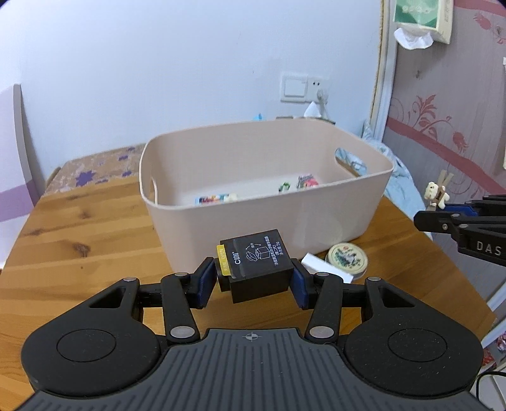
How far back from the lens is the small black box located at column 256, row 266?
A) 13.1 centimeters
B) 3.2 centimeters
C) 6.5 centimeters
A
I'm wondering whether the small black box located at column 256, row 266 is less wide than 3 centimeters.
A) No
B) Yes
A
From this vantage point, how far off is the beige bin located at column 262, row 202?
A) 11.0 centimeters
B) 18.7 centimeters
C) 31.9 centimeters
B
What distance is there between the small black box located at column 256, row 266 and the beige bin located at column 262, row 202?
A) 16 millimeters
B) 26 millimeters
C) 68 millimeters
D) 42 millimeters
C
